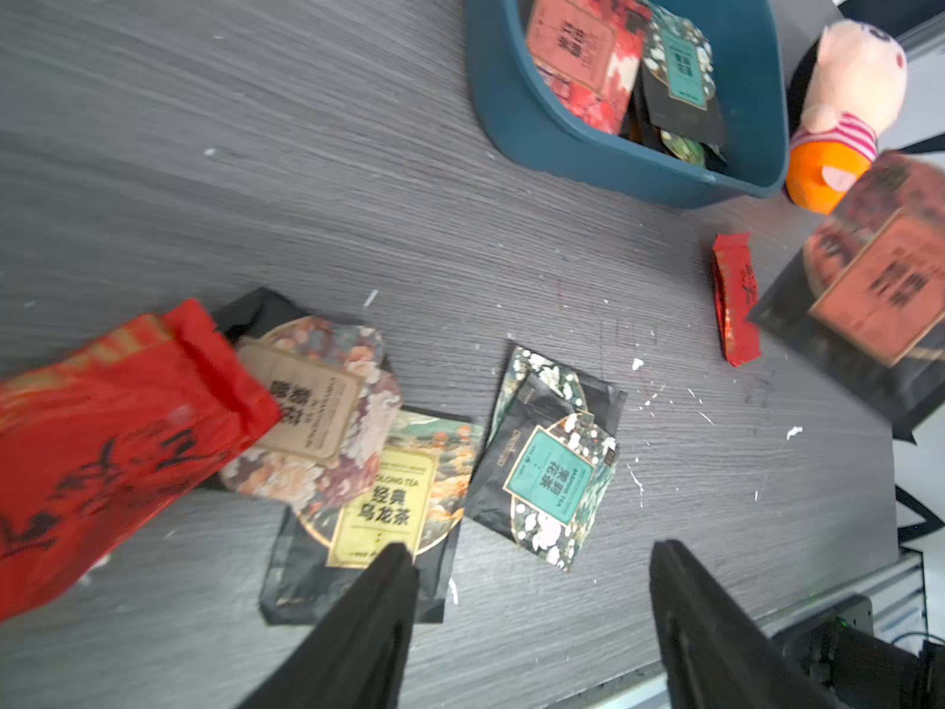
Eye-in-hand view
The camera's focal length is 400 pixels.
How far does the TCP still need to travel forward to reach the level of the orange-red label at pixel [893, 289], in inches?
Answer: 3.7
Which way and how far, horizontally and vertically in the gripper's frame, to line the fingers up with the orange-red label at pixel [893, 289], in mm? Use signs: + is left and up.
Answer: -154, 33
